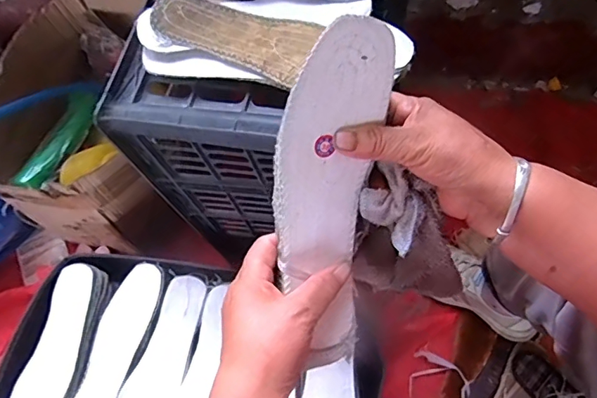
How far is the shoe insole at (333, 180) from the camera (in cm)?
32.1
